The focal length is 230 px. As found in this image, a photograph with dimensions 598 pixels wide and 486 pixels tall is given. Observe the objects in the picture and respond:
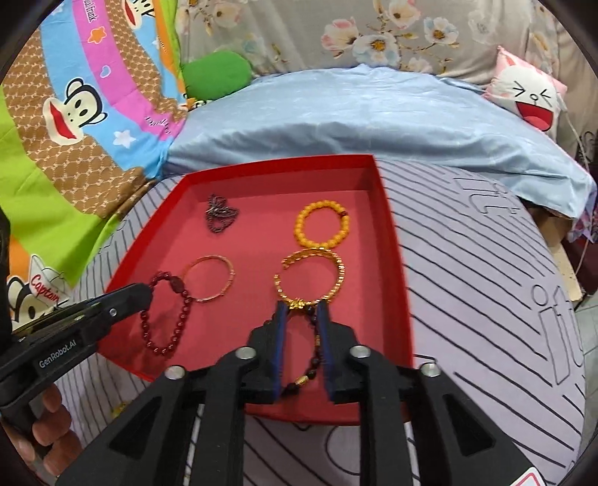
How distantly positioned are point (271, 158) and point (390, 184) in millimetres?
248

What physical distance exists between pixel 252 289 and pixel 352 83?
0.790 m

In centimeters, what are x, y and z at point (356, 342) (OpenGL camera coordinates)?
(2.3, -3.7, -8.7)

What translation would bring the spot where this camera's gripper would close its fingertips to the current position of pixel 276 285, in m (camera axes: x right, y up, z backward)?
(-0.020, 0.010, -0.053)

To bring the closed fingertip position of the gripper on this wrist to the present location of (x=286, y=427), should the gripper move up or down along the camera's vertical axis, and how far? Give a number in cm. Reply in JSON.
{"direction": "down", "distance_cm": 7.6}

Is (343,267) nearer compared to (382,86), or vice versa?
(343,267)

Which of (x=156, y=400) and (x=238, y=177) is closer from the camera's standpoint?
(x=156, y=400)

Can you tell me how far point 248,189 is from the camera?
0.906 ft

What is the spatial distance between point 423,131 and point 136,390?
0.527 m

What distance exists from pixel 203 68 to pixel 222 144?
0.727 meters

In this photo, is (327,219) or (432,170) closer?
(327,219)

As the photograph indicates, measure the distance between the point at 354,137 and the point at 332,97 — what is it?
24.0 centimetres

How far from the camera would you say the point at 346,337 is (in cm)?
8.9

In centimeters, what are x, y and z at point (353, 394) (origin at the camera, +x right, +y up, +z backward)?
(1.8, -4.8, -6.6)

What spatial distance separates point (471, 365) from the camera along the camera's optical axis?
11.6 cm

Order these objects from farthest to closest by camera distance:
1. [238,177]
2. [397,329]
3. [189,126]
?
[189,126]
[238,177]
[397,329]

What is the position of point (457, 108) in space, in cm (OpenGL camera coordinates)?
(41.6, 37.9, -41.9)

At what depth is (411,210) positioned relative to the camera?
0.745 feet

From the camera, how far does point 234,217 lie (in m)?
0.261

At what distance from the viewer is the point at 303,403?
12.5cm

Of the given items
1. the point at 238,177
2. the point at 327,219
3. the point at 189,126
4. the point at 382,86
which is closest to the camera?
the point at 327,219

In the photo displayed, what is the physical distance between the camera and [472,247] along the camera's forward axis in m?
0.181

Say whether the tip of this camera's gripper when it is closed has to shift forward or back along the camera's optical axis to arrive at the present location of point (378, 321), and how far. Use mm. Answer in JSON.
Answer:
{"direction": "forward", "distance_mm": 25}

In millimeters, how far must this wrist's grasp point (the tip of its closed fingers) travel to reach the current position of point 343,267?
67

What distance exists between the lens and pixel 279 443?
0.110 metres

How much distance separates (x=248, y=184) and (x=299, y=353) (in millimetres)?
205

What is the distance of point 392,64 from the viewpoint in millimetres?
757
